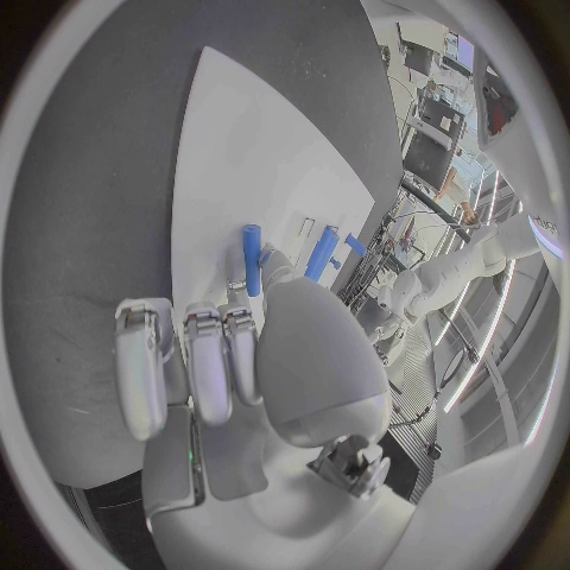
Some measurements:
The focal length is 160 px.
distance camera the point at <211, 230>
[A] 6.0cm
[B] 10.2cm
B
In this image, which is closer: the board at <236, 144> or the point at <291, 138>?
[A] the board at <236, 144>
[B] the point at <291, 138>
A
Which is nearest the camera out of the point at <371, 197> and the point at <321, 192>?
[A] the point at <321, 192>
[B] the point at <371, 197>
A
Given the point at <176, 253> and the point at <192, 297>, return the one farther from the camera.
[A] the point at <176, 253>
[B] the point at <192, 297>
B
